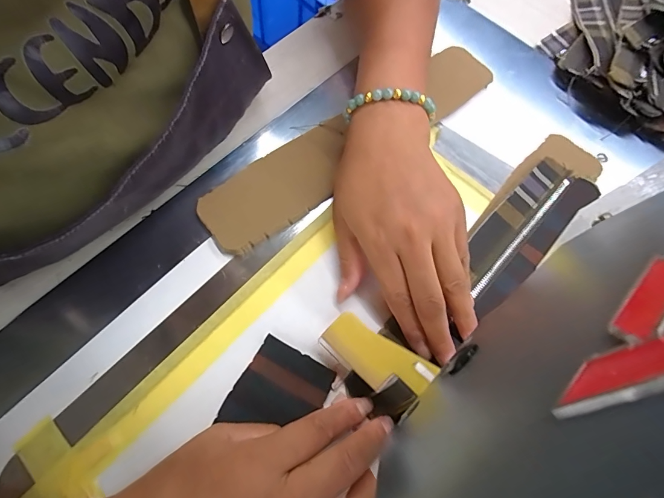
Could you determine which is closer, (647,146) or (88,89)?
(88,89)

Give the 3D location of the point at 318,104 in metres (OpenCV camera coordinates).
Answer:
(-0.013, -0.127, 0.326)

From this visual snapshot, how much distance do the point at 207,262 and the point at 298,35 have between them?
0.843 feet

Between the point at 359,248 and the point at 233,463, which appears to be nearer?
the point at 233,463

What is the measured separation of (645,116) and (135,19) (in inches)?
16.10

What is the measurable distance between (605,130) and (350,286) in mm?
280

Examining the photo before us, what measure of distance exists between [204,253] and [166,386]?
94 mm

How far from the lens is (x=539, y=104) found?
381 millimetres

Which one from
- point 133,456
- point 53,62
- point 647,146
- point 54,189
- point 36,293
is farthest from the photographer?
point 647,146

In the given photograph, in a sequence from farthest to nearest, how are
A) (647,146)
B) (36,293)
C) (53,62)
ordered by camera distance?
(647,146) → (36,293) → (53,62)

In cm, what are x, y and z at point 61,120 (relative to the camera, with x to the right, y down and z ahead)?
(-14.7, -7.0, 19.1)

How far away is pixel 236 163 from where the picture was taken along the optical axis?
30.5cm

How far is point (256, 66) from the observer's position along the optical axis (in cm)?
26.7

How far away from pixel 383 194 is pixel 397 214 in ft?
0.06

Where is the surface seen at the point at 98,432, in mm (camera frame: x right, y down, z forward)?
(-145, 113, 219)

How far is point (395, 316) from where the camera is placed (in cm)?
25.6

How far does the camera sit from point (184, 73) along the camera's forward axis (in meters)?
0.22

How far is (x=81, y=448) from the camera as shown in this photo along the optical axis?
21.6cm

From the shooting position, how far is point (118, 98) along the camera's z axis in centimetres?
20.5

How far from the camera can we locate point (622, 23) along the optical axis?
38.1cm

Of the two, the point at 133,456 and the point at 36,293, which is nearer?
the point at 133,456

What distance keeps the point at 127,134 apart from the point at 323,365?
190 millimetres

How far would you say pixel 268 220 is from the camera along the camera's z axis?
10.85 inches
